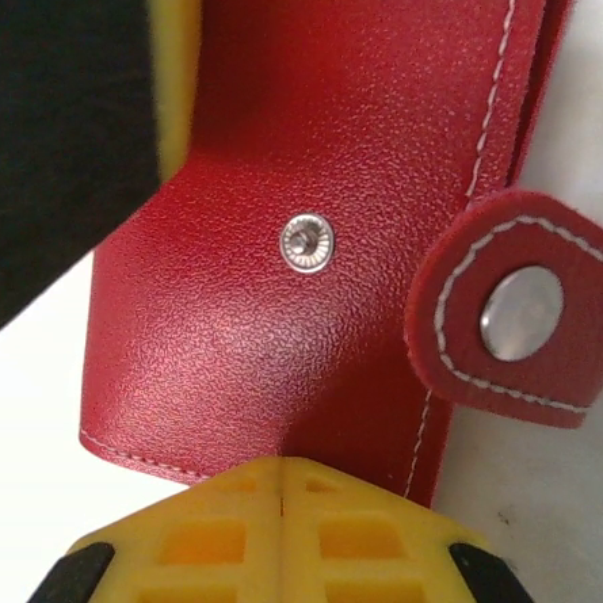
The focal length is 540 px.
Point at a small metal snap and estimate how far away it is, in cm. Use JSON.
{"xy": [522, 310], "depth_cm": 5.9}
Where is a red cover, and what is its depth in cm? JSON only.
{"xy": [366, 75], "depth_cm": 7.6}
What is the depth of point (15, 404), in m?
0.15
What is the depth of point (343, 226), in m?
0.08
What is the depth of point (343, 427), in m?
0.09
